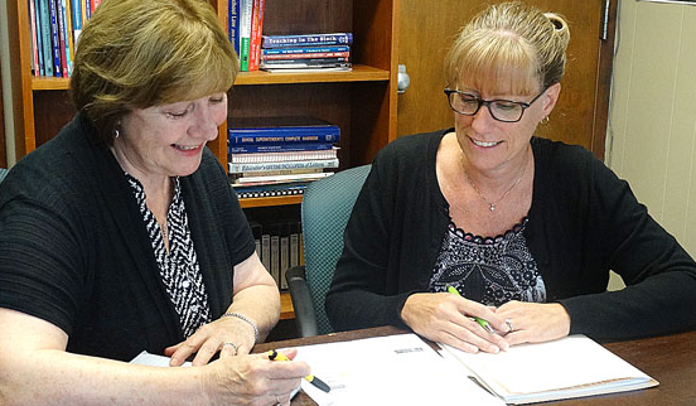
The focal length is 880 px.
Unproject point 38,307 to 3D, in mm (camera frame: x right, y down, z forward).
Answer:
(-460, 155, 1309)

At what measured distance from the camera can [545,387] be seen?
137 cm

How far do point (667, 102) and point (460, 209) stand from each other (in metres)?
1.51

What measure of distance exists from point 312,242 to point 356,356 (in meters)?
0.55

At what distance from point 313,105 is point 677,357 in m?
1.88

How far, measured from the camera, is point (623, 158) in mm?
3355

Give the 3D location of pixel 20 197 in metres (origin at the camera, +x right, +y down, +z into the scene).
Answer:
(-0.52, -0.01, 1.41)

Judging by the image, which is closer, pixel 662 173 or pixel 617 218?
pixel 617 218

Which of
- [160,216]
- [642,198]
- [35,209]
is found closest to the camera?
[35,209]

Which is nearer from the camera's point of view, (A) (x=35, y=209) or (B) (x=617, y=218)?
(A) (x=35, y=209)

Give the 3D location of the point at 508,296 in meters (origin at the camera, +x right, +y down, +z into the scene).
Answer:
(0.34, 0.20, 1.86)

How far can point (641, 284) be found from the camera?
68.4 inches

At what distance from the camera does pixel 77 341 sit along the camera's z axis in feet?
4.95

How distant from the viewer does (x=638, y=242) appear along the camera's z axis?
1853mm

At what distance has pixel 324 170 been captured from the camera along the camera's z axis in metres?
2.98

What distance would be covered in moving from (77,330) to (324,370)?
0.44 m

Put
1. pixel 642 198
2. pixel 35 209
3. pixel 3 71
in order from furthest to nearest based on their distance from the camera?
pixel 642 198
pixel 3 71
pixel 35 209

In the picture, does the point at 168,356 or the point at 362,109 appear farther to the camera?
the point at 362,109

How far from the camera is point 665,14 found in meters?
3.06

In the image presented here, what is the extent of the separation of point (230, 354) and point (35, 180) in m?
0.43

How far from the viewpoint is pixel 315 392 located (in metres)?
1.35

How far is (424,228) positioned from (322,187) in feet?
0.91

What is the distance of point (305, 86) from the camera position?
313cm
